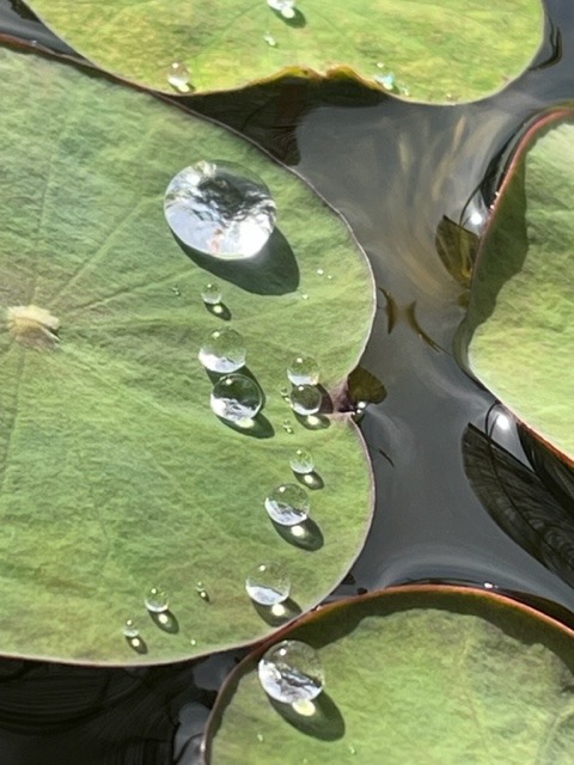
| camera depth of the surface at (x=342, y=318) | 15.3 centimetres |
| depth of the bead of water at pixel (x=292, y=672) | 13.8 centimetres |
| the water droplet at pixel (x=220, y=209) camera depth | 15.3 centimetres |
